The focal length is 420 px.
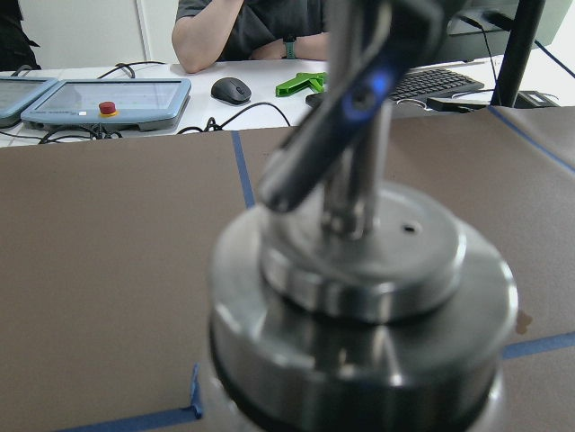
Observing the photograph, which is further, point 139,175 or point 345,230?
point 139,175

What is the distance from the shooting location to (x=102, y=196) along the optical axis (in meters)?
0.445

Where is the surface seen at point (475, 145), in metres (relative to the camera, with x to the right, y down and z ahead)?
(0.255, -0.094, 0.566)

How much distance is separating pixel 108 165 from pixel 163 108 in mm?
352

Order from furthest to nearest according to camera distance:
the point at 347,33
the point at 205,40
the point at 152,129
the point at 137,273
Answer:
the point at 205,40 > the point at 152,129 > the point at 137,273 > the point at 347,33

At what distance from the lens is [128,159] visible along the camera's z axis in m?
0.512

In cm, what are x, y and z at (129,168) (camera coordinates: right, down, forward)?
(-18.9, -5.4, 49.4)

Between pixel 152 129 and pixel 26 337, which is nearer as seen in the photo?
pixel 26 337

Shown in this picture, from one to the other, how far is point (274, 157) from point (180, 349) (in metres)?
0.222

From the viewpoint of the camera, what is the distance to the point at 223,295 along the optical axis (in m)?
0.120

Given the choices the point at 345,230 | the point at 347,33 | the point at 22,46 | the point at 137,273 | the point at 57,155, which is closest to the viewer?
the point at 347,33

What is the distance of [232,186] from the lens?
46.6cm

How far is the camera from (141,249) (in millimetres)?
377

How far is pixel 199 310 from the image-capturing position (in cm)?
32.0

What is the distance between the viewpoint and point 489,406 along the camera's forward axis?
0.127 m

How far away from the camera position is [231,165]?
1.658 feet

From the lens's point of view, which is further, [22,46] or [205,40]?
[22,46]

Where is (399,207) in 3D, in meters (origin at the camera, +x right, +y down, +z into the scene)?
(0.035, -0.002, 0.132)

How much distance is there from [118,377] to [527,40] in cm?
76.5

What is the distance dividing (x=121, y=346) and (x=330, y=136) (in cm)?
25.6

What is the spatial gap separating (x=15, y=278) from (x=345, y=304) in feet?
1.107

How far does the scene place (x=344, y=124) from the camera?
100 mm

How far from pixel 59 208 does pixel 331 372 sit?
408mm
